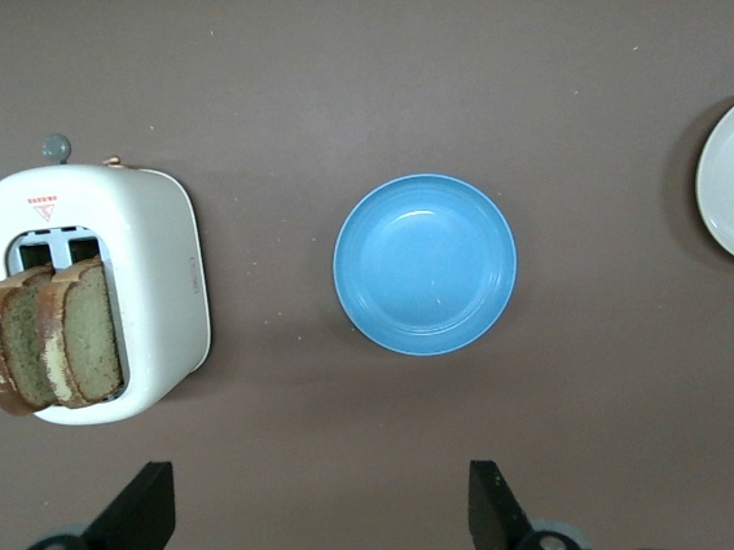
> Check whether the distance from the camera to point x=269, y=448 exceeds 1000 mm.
no
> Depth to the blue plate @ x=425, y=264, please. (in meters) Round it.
0.56 m
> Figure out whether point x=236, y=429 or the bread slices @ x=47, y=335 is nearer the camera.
the bread slices @ x=47, y=335
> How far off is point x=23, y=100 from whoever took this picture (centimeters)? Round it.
54 cm
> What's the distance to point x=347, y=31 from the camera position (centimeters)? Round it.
54 cm
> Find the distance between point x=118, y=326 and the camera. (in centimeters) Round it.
42 cm
